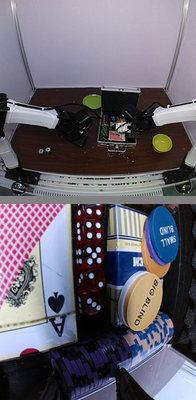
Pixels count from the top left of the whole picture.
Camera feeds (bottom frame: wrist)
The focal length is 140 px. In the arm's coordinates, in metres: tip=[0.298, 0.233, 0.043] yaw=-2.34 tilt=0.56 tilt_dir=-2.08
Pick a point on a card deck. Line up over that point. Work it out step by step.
Card deck: pixel (14, 265)
Going straight down, the gripper lands at: (87, 375)
Error right in the image ≈ -0.036 m
Error up in the image ≈ 0.078 m
Image right, in the arm's axes = (cos(yaw), sin(yaw)) = (cos(-2.34), sin(-2.34)) = (-0.696, -0.718)
Image up, in the arm's axes = (-sin(yaw), cos(yaw)) = (0.718, -0.696)
Move = error right × image right + error up × image up = -0.036 × (-0.696, -0.718) + 0.078 × (0.718, -0.696) = (0.081, -0.028) m
Goal = tip + move = (0.298, 0.233) + (0.081, -0.028) = (0.379, 0.205) m
Length of the move = √(0.081² + (-0.028)²) = 0.086 m
Lined up to begin with (within 0.02 m)? 0.086 ≥ 0.02, so no
